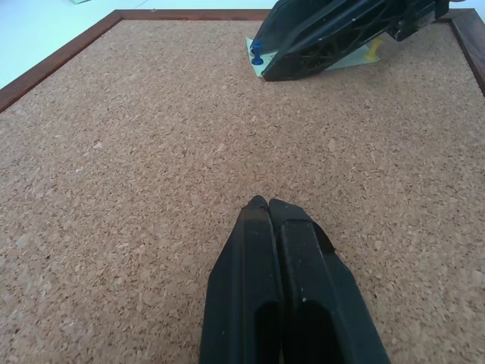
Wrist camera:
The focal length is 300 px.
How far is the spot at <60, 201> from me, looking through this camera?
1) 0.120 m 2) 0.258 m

1) 0.120 m

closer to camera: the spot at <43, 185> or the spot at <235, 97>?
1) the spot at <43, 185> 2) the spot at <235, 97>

1) the spot at <43, 185>

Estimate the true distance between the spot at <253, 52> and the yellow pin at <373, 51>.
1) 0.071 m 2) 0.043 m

1) 0.071 m

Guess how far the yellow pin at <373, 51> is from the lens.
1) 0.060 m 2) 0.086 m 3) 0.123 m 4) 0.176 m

4) 0.176 m

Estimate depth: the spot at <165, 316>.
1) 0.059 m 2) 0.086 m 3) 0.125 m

2) 0.086 m

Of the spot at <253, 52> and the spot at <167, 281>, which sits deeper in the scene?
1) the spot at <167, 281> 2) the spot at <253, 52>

2) the spot at <253, 52>

